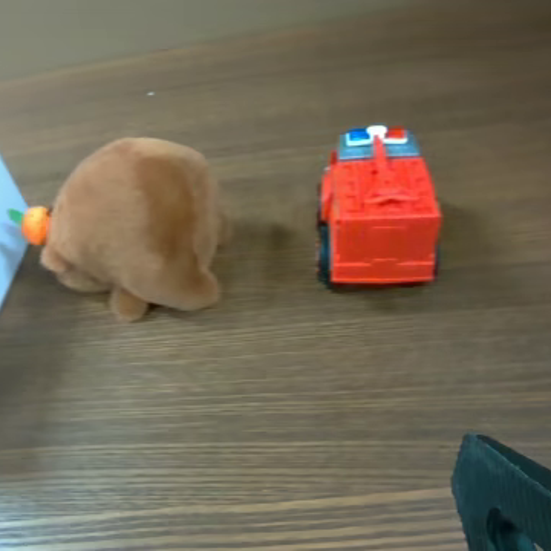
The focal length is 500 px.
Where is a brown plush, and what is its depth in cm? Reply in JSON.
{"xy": [136, 231], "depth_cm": 25.8}
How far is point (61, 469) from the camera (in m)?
0.24
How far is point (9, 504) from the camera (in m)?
0.23
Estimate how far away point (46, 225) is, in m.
0.30
